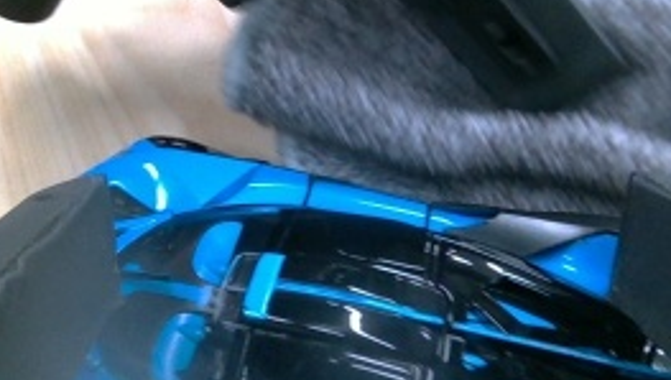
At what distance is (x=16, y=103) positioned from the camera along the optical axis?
0.521 feet

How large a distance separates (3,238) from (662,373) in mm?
91

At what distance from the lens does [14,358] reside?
0.060 m

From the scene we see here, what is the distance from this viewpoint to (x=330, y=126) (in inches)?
4.64

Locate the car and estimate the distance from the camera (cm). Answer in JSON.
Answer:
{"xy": [338, 309], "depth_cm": 8.8}

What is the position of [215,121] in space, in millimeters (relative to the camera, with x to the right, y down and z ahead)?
(-34, -20, 155)

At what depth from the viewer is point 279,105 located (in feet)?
0.385

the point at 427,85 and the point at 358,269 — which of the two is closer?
the point at 358,269

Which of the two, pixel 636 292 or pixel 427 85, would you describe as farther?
pixel 427 85

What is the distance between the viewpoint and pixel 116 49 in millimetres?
172

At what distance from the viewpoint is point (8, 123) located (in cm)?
15.4

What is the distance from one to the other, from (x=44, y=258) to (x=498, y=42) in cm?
8.6

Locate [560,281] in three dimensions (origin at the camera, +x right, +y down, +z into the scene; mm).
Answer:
(39, 16, 99)

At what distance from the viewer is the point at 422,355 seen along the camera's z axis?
3.37 inches

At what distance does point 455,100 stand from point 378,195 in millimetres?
26

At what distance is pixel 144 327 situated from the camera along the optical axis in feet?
0.298

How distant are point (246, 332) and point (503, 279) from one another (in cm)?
4.5

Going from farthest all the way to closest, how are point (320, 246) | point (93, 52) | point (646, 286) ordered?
point (93, 52) > point (320, 246) > point (646, 286)
